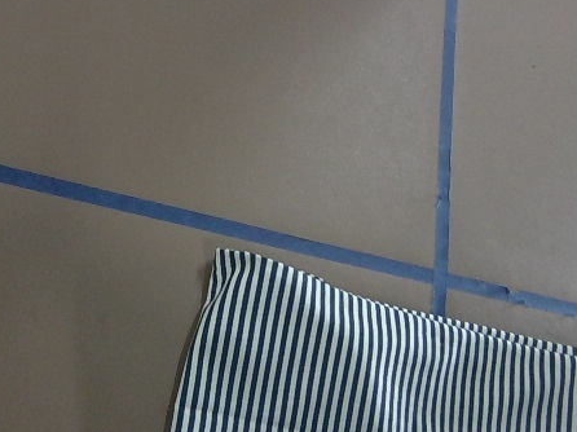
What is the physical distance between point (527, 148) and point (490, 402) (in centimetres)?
18.7

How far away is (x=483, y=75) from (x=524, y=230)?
4.79 inches

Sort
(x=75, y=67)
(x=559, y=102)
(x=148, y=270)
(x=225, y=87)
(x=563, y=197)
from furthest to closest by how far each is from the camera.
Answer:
1. (x=559, y=102)
2. (x=563, y=197)
3. (x=225, y=87)
4. (x=75, y=67)
5. (x=148, y=270)

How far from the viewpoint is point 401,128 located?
16.41 inches

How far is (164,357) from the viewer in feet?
1.07

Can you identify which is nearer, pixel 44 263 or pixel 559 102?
pixel 44 263

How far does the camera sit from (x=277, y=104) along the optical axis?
39.5 cm

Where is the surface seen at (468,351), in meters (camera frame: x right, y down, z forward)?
(0.110, 0.082, 0.370)

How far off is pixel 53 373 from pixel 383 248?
20.5 cm

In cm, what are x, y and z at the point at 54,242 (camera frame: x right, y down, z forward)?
(-12.8, 1.5, 32.9)

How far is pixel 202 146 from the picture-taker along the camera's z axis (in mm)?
371

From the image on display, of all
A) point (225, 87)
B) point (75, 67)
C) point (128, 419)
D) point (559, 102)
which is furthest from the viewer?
point (559, 102)

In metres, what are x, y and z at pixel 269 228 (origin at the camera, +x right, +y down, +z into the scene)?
(-0.011, 0.007, 0.368)

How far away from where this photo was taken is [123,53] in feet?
1.23

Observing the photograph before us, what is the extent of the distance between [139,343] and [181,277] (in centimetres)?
4.3

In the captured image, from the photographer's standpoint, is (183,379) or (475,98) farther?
(475,98)

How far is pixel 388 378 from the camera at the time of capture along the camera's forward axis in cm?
35.1

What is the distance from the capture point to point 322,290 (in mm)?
354

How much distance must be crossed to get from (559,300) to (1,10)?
40.5 centimetres

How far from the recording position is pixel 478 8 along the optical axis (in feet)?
1.55

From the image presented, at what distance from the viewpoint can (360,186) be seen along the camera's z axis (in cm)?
39.3

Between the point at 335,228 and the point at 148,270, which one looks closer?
the point at 148,270

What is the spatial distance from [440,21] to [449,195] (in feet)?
0.47
